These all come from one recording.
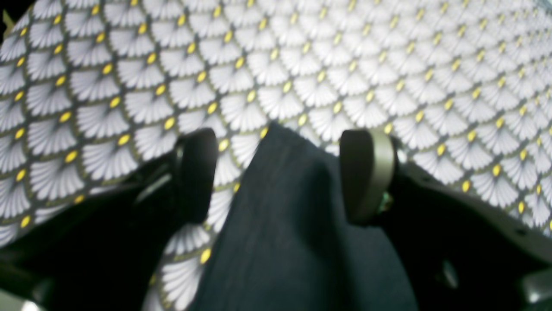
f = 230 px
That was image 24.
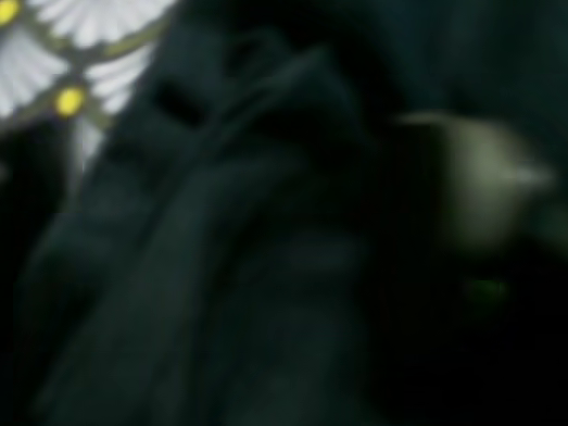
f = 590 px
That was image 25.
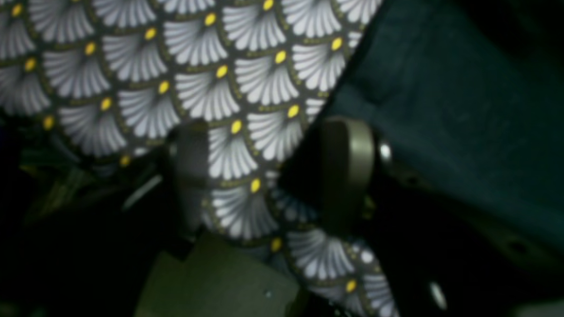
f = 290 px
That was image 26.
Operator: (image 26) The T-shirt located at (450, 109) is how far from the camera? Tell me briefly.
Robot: Maybe 14 cm.
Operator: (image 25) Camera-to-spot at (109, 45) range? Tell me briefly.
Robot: Maybe 10 cm.
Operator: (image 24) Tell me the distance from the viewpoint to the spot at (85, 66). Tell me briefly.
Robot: It's roughly 16 cm from the lens.
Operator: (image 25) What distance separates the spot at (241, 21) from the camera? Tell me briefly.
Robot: It's about 10 cm away.
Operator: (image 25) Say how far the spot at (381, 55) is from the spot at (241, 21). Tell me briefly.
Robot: Looks like 2 cm.
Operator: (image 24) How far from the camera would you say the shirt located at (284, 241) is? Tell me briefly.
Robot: Close to 13 cm.
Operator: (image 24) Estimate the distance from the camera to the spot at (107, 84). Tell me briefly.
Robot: 16 cm from the camera.
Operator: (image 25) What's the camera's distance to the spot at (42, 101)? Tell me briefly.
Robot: Roughly 9 cm.
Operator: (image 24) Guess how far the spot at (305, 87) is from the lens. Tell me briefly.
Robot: Its depth is about 17 cm.
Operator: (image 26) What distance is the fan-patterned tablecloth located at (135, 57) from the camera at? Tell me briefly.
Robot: 13 cm.
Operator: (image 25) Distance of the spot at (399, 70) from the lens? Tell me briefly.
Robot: 9 cm or so.
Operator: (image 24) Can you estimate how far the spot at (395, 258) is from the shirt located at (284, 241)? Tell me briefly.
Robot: Just about 6 cm.
